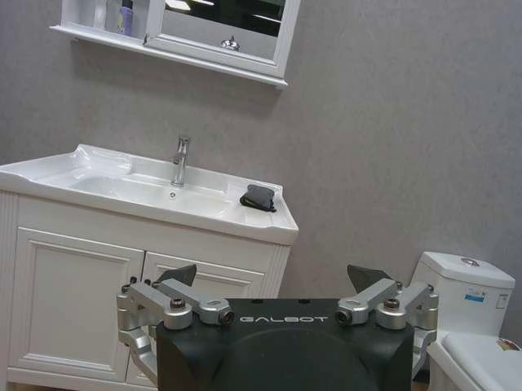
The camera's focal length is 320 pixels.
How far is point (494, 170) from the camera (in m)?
1.279
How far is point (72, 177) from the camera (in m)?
0.976
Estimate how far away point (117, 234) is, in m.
0.823
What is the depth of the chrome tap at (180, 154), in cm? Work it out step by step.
Physical span ≈ 18.6 cm
Edge pixels: (176, 185), (183, 135)
Apparent span = √((183 - 176)² + (185 - 135)²) = 50 px
Depth = focal length × physical span / apparent span = 320 × 18.6 / 50 = 119.0 cm
